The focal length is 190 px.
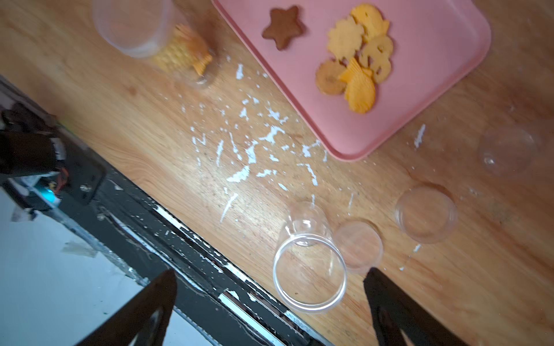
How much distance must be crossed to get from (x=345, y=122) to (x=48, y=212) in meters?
0.519

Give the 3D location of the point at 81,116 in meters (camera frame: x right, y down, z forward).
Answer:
(-0.314, -0.080, 0.321)

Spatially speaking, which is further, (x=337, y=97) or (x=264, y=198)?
(x=264, y=198)

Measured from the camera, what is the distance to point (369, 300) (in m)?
0.098

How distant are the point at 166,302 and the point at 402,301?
0.325ft

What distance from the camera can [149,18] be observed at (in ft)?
0.556

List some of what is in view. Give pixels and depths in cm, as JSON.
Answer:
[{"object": "empty jar", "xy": [309, 260], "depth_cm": 28.4}, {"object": "table", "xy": [135, 126], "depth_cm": 30.8}]

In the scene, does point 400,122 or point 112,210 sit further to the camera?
point 112,210

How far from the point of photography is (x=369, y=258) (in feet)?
0.892

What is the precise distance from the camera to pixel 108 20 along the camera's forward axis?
16.9 centimetres

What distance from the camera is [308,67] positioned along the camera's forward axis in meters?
0.261

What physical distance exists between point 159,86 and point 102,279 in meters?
0.326

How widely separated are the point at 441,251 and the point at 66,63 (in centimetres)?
62.3

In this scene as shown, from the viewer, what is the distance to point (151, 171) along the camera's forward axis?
0.310m

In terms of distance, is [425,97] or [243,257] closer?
[425,97]

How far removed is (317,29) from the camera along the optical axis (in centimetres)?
25.6

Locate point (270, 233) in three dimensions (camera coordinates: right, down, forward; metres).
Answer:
(-0.001, 0.091, 0.290)

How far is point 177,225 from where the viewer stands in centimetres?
31.4
